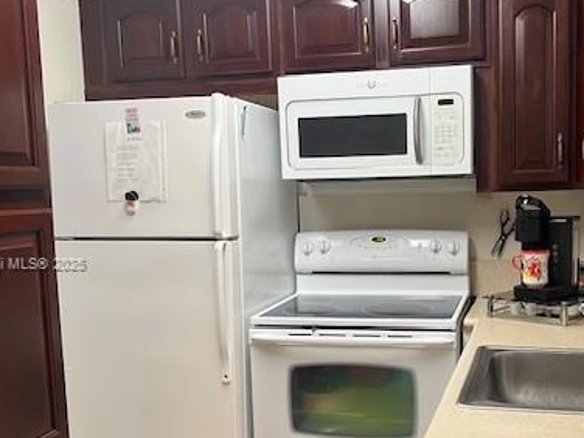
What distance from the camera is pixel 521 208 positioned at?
2.74 metres

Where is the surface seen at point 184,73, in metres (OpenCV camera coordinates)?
(-0.43, -0.59, 3.12)

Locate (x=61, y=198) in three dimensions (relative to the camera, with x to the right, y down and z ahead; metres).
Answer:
(-0.83, -0.07, 2.79)

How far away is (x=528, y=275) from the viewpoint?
105 inches

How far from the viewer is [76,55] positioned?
325 centimetres

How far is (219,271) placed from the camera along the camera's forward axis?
261 centimetres

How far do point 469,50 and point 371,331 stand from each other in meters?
1.13

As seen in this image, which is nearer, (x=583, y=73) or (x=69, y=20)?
(x=583, y=73)

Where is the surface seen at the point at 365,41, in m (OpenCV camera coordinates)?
(0.29, -0.69, 2.91)

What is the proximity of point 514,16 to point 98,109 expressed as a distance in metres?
1.56

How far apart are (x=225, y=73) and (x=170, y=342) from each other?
1.11 m

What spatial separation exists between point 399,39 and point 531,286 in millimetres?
1075

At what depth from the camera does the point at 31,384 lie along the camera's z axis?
1.75 m

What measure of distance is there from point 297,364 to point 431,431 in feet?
4.24

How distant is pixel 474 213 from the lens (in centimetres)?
317

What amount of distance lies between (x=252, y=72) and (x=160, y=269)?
894 millimetres

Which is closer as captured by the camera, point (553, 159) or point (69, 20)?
point (553, 159)

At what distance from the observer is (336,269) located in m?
3.20

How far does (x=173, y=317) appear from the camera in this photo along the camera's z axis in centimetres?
270

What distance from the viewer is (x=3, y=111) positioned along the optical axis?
169cm
